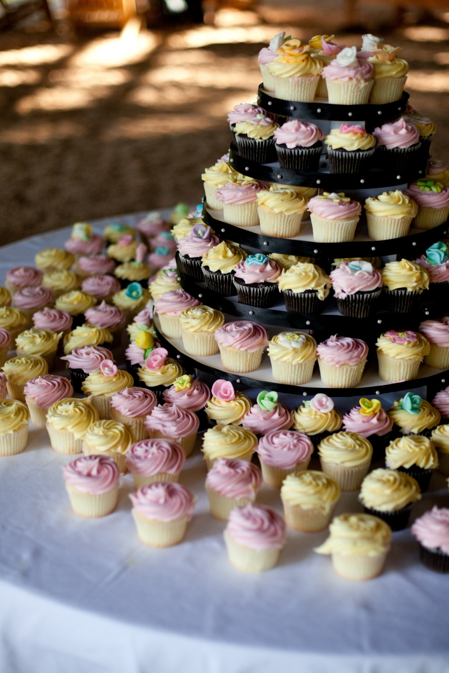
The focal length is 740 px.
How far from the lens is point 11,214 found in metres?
6.29

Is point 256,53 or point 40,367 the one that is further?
point 256,53

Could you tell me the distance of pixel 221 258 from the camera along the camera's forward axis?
8.10 ft

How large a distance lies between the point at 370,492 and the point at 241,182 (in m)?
1.12

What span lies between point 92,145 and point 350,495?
6364mm

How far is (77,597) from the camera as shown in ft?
5.98

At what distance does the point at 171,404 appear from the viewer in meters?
2.44

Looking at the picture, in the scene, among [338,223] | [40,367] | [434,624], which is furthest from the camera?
[40,367]

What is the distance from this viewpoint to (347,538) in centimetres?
185

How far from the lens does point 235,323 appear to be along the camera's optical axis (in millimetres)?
2414

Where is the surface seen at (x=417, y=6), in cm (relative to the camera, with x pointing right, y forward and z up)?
(313, 1203, 536)

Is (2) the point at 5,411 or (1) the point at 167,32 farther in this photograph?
(1) the point at 167,32

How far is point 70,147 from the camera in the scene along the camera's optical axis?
774 centimetres

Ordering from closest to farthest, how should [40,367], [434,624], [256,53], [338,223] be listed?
[434,624] < [338,223] < [40,367] < [256,53]

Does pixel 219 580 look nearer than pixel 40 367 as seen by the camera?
Yes

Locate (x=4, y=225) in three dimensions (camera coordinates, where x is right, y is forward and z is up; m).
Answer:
(-1.81, 6.08, 0.91)

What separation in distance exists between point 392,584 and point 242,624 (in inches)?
16.0

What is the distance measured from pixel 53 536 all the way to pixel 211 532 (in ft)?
1.43

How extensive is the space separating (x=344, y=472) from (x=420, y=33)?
448 inches

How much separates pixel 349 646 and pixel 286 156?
1430mm

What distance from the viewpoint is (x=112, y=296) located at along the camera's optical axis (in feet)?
11.0

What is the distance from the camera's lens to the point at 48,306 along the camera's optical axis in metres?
3.29

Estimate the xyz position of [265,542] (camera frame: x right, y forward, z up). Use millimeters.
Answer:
(103, 1852, -517)
